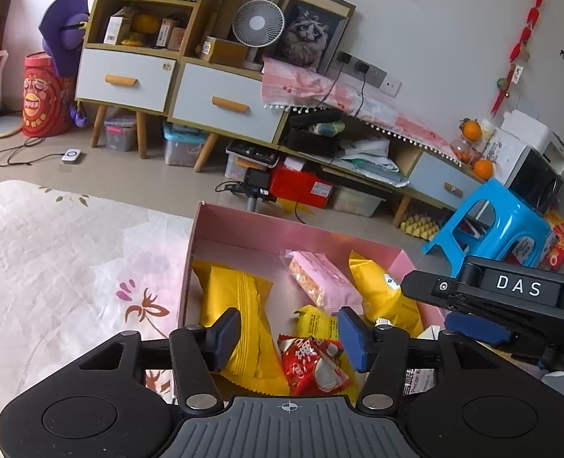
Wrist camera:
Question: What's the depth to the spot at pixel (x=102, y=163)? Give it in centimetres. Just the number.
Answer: 92.8

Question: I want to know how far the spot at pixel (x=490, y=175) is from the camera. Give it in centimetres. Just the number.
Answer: 118.5

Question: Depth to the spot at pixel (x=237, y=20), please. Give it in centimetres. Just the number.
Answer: 86.4

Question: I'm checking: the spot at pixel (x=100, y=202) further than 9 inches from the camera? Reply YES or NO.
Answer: YES

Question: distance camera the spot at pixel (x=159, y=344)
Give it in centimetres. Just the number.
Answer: 8.7

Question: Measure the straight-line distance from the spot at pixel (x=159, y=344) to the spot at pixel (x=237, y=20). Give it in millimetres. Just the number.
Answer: 1103

